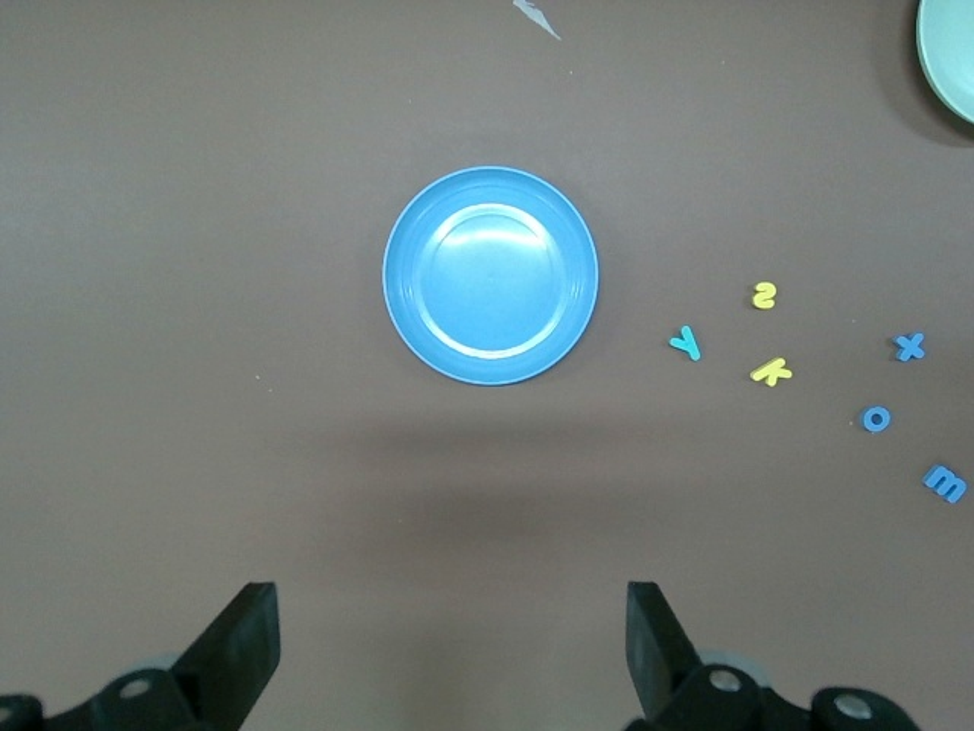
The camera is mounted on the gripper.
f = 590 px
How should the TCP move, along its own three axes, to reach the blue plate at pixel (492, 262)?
Right: 0.4 in, up: 5.1 in, forward: 15.8 in.
